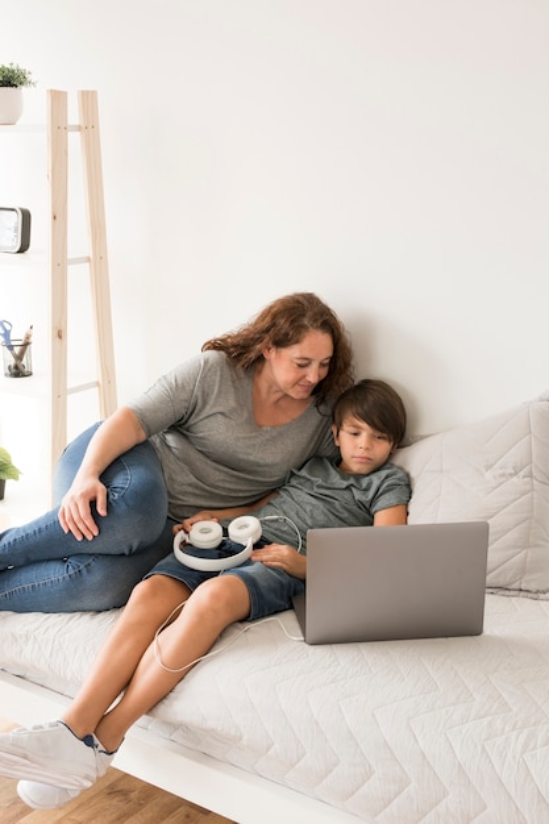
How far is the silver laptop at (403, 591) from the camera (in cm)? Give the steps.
Opposite edges: (295, 600), (485, 591)
True size parallel to the image plane ≈ 32.6 cm
Size in the image = √((485 − 295)² + (600 − 591)²) = 190 px
Focal length ≈ 990 px
Depth = focal length × true size / size in the image = 990 × 32.6 / 190 = 169.9 cm
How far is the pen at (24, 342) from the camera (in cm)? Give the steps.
Opposite edges: (33, 326), (15, 363)
True size parallel to the image plane ≈ 12.0 cm
Size in the image = √((33 − 15)² + (363 − 326)²) = 41 px
Depth = focal length × true size / size in the image = 990 × 12.0 / 41 = 289.8 cm
